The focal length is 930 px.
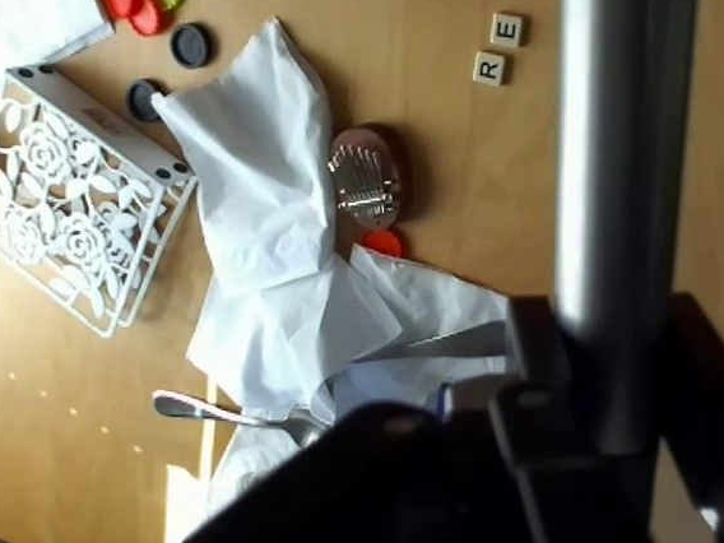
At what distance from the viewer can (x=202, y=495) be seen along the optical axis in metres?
0.811

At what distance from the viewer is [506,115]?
57.4cm

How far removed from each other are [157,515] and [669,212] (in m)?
0.772

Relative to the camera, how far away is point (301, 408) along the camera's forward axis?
28.04 inches

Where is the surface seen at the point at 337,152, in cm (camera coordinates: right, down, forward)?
(-1.6, -7.9, 61.6)

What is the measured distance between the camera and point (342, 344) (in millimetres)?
642

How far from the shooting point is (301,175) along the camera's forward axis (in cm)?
64.0

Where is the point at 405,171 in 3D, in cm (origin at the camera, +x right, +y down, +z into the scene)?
(3.0, -6.6, 61.4)

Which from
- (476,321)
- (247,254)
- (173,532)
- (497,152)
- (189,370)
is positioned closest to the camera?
(497,152)

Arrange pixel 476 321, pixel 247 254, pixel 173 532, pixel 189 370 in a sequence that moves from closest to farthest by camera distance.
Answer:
1. pixel 476 321
2. pixel 247 254
3. pixel 189 370
4. pixel 173 532

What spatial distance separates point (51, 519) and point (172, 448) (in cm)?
19.1

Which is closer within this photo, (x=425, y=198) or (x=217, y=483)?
(x=425, y=198)

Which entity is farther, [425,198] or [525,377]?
[425,198]

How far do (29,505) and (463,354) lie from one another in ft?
1.667

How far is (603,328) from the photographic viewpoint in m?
0.147

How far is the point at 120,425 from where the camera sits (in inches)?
32.69

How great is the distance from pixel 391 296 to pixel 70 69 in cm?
30.5

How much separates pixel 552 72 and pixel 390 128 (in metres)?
0.118

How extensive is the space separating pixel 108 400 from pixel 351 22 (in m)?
0.409

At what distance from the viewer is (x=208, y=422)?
77.9 cm

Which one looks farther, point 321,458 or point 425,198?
point 425,198

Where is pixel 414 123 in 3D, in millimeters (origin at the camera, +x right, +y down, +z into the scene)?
(35, -97, 606)

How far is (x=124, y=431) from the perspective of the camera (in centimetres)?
83.1
